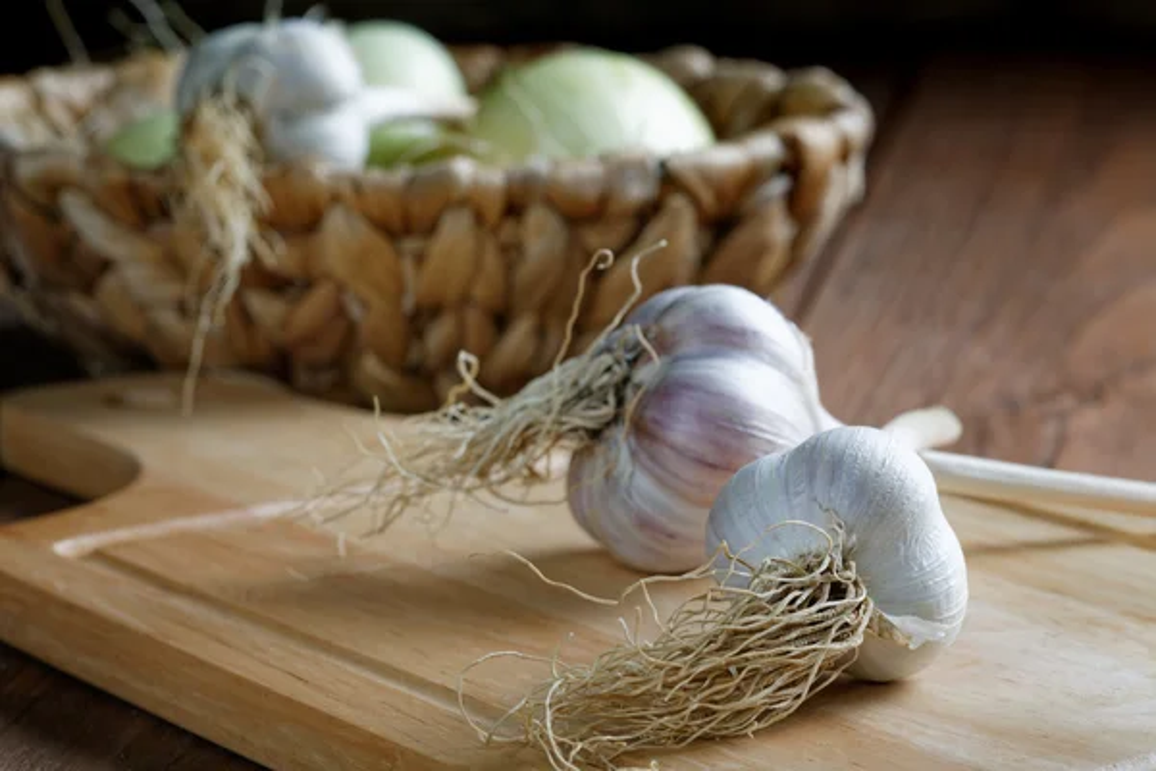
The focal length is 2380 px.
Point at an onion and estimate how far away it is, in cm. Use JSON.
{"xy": [588, 108], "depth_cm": 71.1}
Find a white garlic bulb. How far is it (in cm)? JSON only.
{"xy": [303, 89], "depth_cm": 66.6}
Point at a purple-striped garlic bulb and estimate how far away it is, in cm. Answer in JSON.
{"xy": [692, 421], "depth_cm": 53.2}
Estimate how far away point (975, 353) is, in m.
0.746
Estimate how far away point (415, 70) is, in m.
0.748
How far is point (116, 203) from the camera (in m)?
0.673
